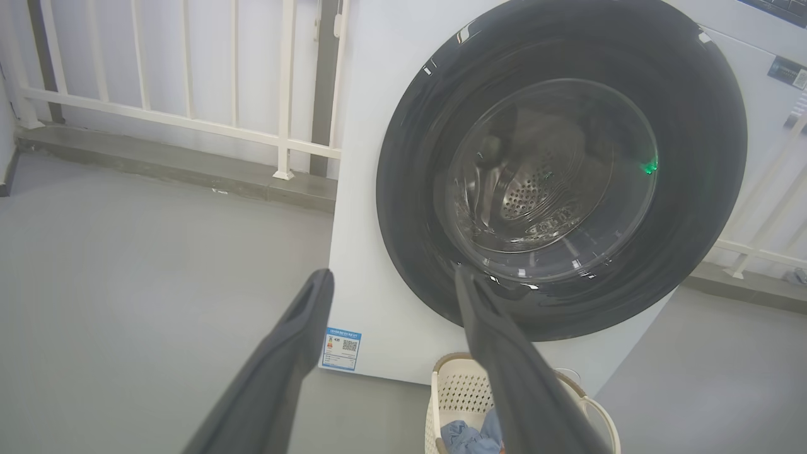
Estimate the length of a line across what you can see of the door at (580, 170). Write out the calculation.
Real span: about 47.6 cm
Opposite edges: (377, 170), (743, 170)
Apparent span = 743 - 377 = 366 px
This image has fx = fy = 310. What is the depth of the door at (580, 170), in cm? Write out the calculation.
Depth = focal length * real span / apparent span = 310 * 47.6 / 366 = 40.3 cm
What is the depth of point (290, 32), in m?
1.102
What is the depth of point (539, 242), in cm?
53.9
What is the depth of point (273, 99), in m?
1.257
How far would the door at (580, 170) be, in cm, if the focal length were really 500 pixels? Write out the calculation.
Depth = focal length * real span / apparent span = 500 * 47.6 / 366 = 65.0 cm
